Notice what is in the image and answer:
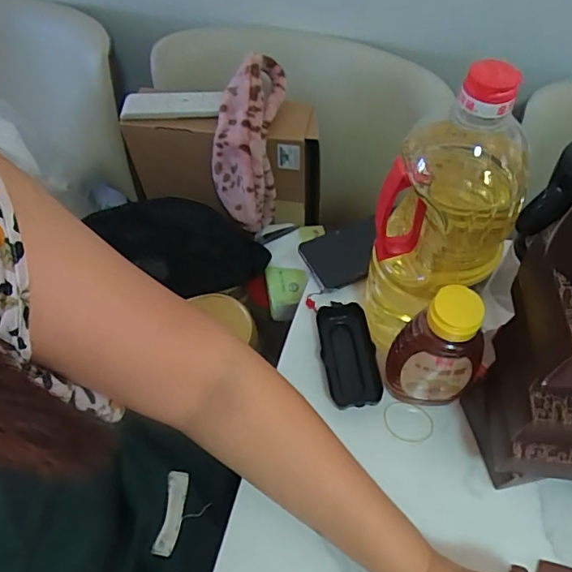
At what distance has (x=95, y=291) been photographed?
0.303 meters

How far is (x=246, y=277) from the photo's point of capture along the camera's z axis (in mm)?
709

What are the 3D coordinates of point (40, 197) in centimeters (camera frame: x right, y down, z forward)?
(-14.1, -5.1, 28.0)

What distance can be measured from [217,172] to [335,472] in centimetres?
44.1

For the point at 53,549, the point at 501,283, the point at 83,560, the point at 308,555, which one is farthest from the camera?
the point at 501,283

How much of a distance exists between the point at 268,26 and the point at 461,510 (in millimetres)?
689

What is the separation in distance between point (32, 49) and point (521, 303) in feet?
2.719

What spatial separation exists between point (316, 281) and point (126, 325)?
0.892ft

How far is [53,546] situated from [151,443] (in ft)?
0.407

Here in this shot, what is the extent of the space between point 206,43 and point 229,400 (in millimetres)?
528

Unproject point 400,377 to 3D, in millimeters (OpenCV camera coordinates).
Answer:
(104, 83, 438)

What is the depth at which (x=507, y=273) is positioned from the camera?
453mm

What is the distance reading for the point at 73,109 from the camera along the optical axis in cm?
83.0

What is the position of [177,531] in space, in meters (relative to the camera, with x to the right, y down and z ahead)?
(-0.095, 0.215, 0.428)

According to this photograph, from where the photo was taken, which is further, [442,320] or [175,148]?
[175,148]

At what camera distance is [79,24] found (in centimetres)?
76.2

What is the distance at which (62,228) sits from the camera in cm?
28.8

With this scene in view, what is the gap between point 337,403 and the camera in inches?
18.38

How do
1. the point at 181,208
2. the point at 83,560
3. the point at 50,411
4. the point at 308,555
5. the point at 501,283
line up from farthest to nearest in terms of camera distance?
the point at 181,208, the point at 501,283, the point at 308,555, the point at 83,560, the point at 50,411

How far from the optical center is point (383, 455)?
1.498ft

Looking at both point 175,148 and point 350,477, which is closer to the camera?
point 350,477

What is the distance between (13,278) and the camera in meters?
0.254

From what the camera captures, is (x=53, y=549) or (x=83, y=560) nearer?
(x=53, y=549)
